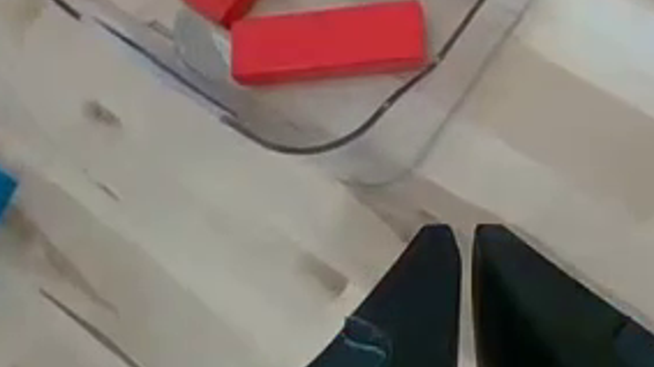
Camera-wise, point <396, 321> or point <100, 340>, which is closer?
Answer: point <396, 321>
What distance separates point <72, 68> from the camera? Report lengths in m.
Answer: 0.397
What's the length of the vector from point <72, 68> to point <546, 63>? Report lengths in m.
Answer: 0.238
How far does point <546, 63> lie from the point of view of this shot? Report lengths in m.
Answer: 0.333
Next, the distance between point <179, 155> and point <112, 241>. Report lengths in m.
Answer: 0.051
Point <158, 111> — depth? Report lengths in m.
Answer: 0.379
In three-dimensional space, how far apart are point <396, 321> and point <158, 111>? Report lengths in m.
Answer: 0.321
